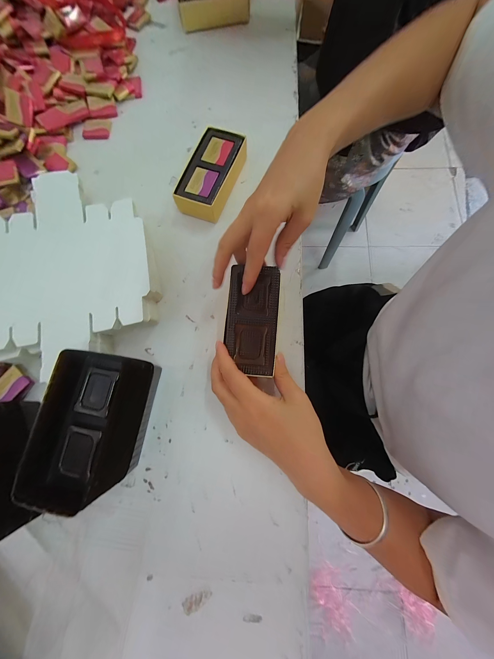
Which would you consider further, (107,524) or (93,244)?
(93,244)

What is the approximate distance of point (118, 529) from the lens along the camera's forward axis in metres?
0.224

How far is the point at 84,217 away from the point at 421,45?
37.0 cm

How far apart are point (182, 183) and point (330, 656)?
1.418m

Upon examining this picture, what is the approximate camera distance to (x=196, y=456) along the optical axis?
0.239 metres

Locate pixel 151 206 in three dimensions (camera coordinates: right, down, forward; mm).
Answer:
(-134, -171, 309)

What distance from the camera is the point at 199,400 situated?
250 millimetres

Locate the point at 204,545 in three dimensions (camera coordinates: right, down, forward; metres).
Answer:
(-0.042, 0.216, 0.222)

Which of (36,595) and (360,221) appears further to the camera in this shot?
(360,221)

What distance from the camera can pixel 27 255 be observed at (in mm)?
255

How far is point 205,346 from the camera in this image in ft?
0.864

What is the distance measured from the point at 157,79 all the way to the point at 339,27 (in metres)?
0.280

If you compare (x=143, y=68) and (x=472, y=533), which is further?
(x=143, y=68)

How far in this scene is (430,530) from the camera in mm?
219

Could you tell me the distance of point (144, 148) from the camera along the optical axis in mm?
334

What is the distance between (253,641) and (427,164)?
1734 mm

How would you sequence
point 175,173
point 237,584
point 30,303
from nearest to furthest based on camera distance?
point 237,584 < point 30,303 < point 175,173

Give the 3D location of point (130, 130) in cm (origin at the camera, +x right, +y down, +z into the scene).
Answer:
(-17.7, -30.4, 33.9)

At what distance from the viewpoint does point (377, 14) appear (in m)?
0.300

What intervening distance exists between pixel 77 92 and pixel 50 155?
0.115 m

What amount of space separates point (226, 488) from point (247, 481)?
23 mm

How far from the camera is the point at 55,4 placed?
355 mm

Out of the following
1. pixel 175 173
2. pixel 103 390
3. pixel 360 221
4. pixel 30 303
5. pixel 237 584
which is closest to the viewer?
pixel 103 390
